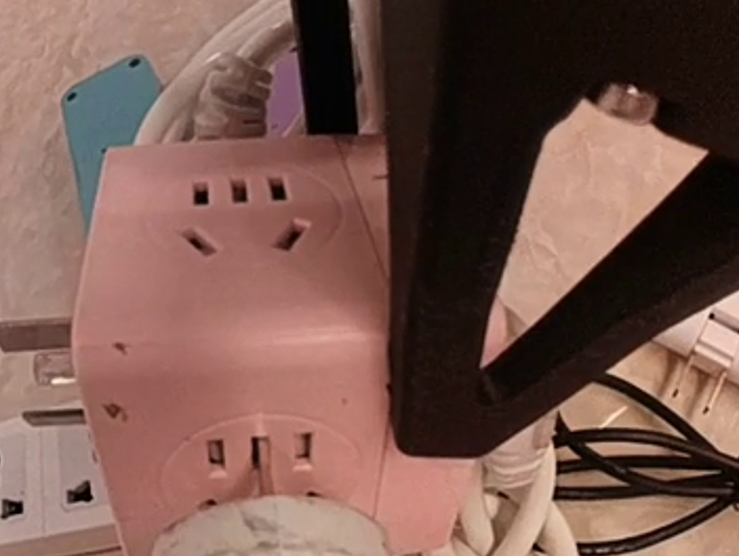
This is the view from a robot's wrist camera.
Q: At which pixel can you see the pink cube socket, and how far away, in cm? Return JSON.
A: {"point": [217, 319], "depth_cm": 9.1}
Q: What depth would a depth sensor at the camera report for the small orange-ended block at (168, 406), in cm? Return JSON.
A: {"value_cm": null}
